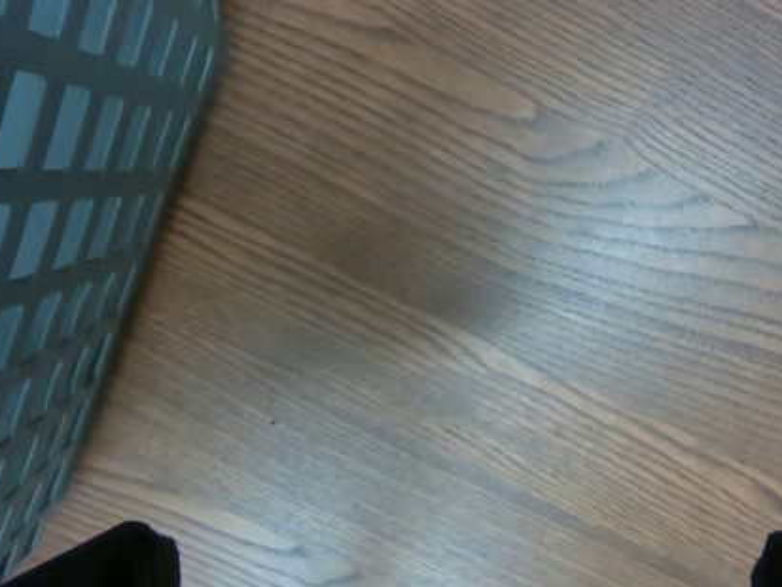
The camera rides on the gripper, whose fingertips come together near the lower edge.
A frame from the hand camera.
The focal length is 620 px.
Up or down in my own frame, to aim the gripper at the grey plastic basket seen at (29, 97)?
The gripper should go up.
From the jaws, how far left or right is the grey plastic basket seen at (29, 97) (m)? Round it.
It comes to 0.11m left.
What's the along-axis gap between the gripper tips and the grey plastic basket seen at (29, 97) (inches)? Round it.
Close to 4in.
